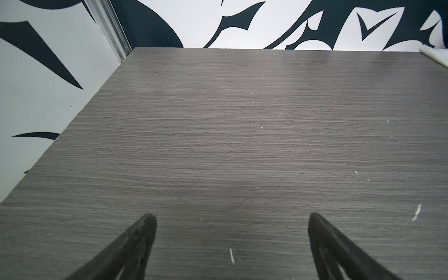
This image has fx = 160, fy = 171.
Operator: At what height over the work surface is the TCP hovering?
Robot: 2.4 inches
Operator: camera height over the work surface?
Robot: 6.5 inches
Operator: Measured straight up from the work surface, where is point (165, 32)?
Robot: 0.9 inches
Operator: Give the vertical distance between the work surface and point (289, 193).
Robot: 0.0 inches
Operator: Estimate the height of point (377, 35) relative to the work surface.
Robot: 0.7 inches
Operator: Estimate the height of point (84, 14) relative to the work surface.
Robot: 3.0 inches
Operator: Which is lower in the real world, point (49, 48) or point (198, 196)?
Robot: Point (198, 196)
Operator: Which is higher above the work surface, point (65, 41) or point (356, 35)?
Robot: Point (65, 41)
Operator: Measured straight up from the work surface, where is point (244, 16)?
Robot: 2.1 inches
